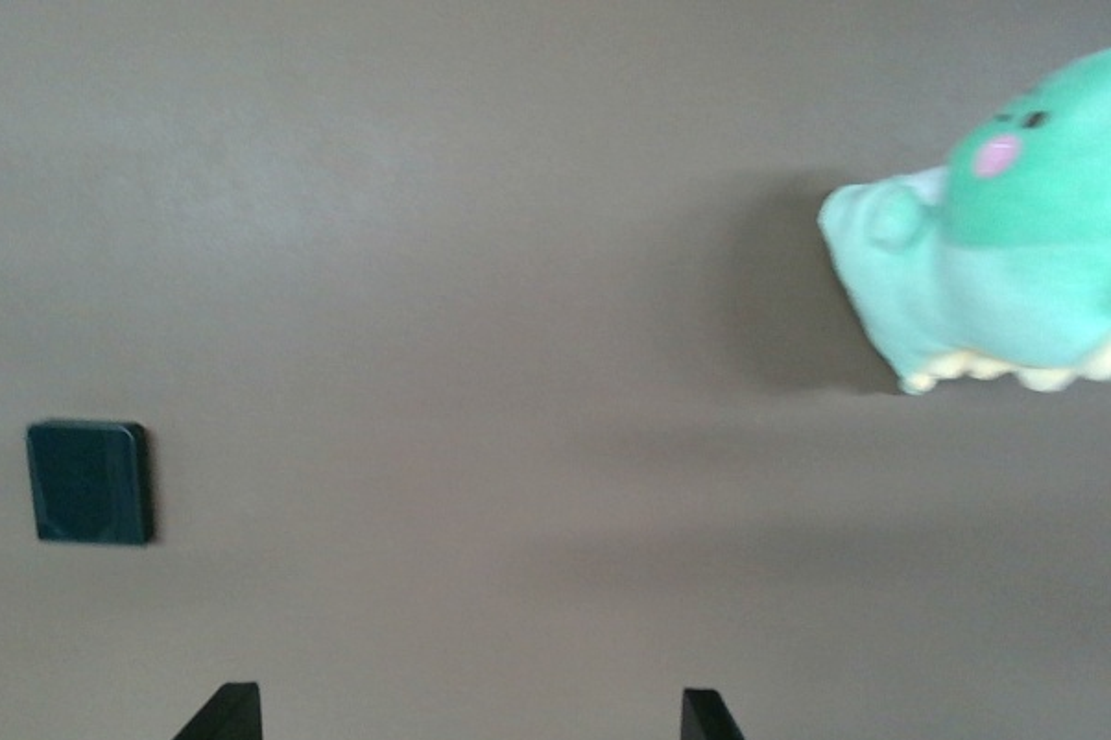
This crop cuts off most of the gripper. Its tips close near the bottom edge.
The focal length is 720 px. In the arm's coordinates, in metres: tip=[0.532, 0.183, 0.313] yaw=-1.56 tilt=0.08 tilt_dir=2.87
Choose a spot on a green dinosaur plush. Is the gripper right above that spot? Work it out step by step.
Green dinosaur plush: at (973, 262)
Spot straight below the gripper: (515, 442)
Gap right in the image ≈ 0.206 m
Gap up in the image ≈ 0.108 m
Image right, in the arm's axes = (cos(yaw), sin(yaw)) = (cos(-1.56), sin(-1.56)) = (0.011, -1.000)
Image up, in the arm's axes = (-sin(yaw), cos(yaw)) = (1.000, 0.011)
Move = gap right * image right + gap up * image up = 0.206 * (0.011, -1.000) + 0.108 * (1.000, 0.011) = (0.110, -0.205) m
New position = tip + move = (0.532, 0.183) + (0.110, -0.205) = (0.642, -0.022) m
Distance to move = sqrt(0.110^2 + (-0.205)^2) = 0.233 m
Lined up (within 0.02 m)? 0.233 >= 0.02, so no
